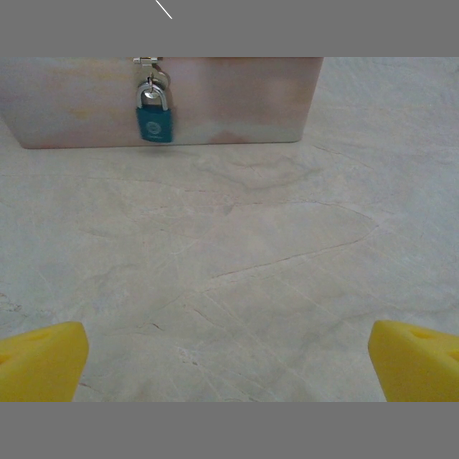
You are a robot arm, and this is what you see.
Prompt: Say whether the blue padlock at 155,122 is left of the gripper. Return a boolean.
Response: True

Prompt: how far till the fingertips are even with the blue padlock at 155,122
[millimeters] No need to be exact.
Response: That'd be 147 millimeters.

